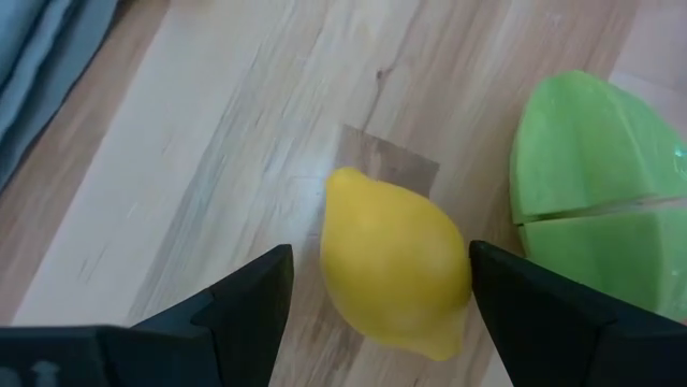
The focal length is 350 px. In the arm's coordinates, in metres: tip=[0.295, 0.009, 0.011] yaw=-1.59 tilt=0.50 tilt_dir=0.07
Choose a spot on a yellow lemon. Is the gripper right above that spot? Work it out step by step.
Yellow lemon: pixel (396, 263)
Going straight down, the gripper lands at: (378, 257)
Error right in the image ≈ 0.004 m
Error up in the image ≈ -0.001 m
Image right, in the arm's axes = (cos(yaw), sin(yaw)) = (cos(-1.59), sin(-1.59)) = (-0.019, -1.000)
Image up, in the arm's axes = (-sin(yaw), cos(yaw)) = (1.000, -0.019)
Move = error right × image right + error up × image up = 0.004 × (-0.019, -1.000) + (-0.001) × (1.000, -0.019) = (-0.001, -0.004) m
New position = tip + move = (0.295, 0.009) + (-0.001, -0.004) = (0.294, 0.005) m
Distance to move = √((-0.001)² + (-0.004)²) = 0.004 m
Lined up (within 0.02 m)? 0.004 < 0.02, so yes
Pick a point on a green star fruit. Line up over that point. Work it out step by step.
Green star fruit: pixel (596, 204)
Going straight down, the gripper lands at: (378, 257)
Error right in the image ≈ 0.057 m
Error up in the image ≈ 0.014 m
Image right, in the arm's axes = (cos(yaw), sin(yaw)) = (cos(-1.59), sin(-1.59)) = (-0.019, -1.000)
Image up, in the arm's axes = (-sin(yaw), cos(yaw)) = (1.000, -0.019)
Move = error right × image right + error up × image up = 0.057 × (-0.019, -1.000) + 0.014 × (1.000, -0.019) = (0.013, -0.057) m
New position = tip + move = (0.295, 0.009) + (0.013, -0.057) = (0.308, -0.048) m
Distance to move = √(0.013² + (-0.057)²) = 0.058 m
Lined up to begin with (within 0.02 m)? 0.058 ≥ 0.02, so no
